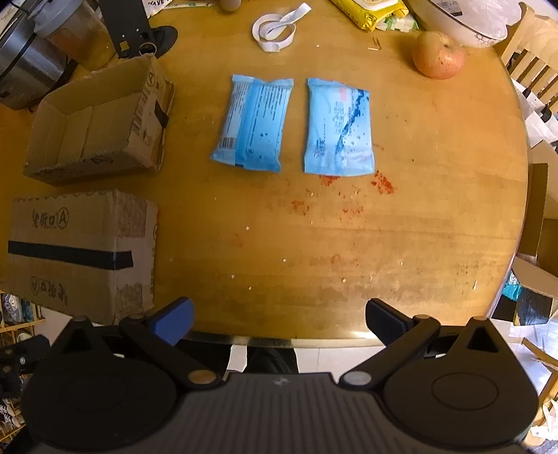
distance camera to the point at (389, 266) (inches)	10.8
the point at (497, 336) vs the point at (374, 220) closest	point at (497, 336)
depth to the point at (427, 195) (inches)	11.0
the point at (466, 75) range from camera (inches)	11.5
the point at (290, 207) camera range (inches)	11.3
